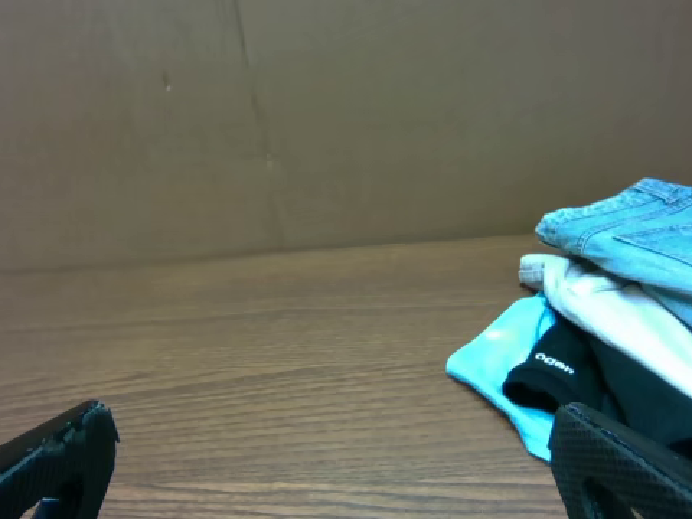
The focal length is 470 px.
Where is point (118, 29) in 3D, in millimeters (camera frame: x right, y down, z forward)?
(-256, -259, 515)

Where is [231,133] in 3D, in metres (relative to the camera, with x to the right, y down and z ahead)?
(-0.142, -0.156, 0.574)

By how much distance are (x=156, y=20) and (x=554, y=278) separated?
498mm

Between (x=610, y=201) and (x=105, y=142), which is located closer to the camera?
(x=610, y=201)

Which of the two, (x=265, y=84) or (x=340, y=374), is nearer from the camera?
(x=340, y=374)

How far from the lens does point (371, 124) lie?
56.6cm

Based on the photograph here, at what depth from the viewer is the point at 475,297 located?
1.613 ft

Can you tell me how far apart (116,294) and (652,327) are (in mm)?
568

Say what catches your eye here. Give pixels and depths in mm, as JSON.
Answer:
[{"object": "brown cardboard wall", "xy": [306, 117], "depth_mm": 563}]

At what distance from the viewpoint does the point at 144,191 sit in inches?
24.22

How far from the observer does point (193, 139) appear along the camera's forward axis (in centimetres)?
57.8

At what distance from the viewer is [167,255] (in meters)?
0.666

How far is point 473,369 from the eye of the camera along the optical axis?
0.379m

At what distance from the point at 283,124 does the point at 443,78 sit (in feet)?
0.641

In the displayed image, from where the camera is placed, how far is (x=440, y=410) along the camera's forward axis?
0.354 metres

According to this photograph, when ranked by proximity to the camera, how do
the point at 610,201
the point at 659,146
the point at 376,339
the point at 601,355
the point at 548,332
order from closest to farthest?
the point at 601,355 → the point at 548,332 → the point at 376,339 → the point at 610,201 → the point at 659,146

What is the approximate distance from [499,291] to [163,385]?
345 mm

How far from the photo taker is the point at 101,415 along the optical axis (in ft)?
0.294
